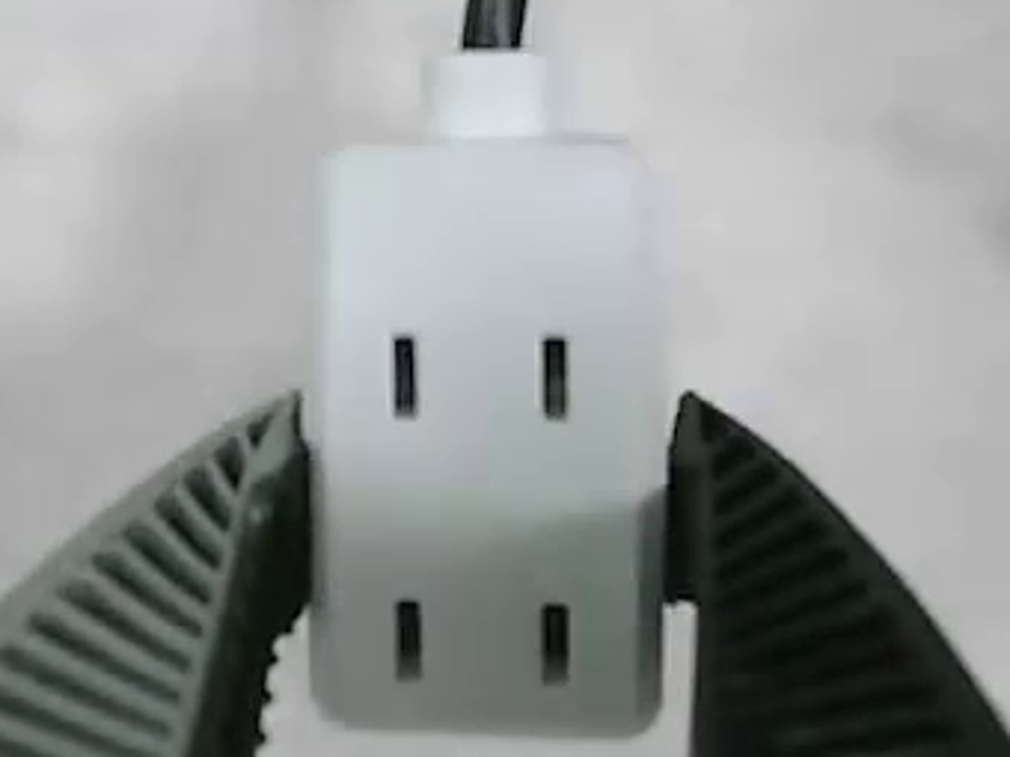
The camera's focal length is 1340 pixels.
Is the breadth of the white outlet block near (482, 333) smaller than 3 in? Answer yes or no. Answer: Yes.
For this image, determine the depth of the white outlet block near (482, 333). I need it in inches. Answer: 4.4 in.
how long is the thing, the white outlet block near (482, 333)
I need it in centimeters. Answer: 4.9 cm.
